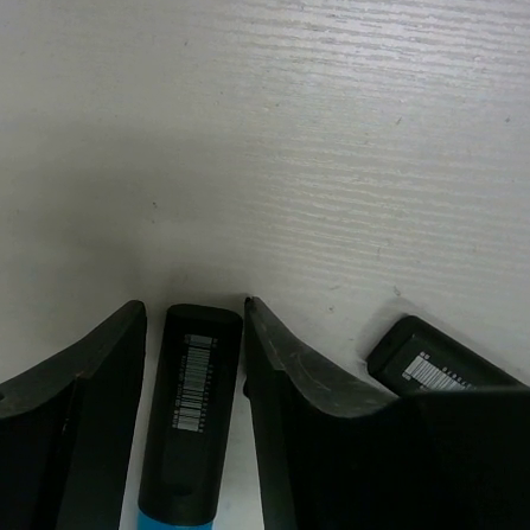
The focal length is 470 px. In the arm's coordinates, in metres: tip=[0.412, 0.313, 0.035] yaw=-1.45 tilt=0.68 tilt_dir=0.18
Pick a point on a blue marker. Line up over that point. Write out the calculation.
Blue marker: at (193, 390)
Where the gripper would land: (194, 309)
Offset right in the image: about 0.000 m
Offset up in the image: about -0.023 m
Image right, in the arm's axes = (cos(yaw), sin(yaw)) = (cos(-1.45), sin(-1.45)) = (0.121, -0.993)
Image up, in the arm's axes = (-sin(yaw), cos(yaw)) = (0.993, 0.121)
Move = offset right * image right + offset up * image up = 0.000 * (0.121, -0.993) + (-0.023) * (0.993, 0.121) = (-0.023, -0.003) m
Target = tip + move = (0.412, 0.313) + (-0.023, -0.003) = (0.389, 0.310) m
Length of the move = sqrt((-0.023)^2 + (-0.003)^2) = 0.023 m
Lined up already (within 0.02 m)? 0.023 >= 0.02, so no
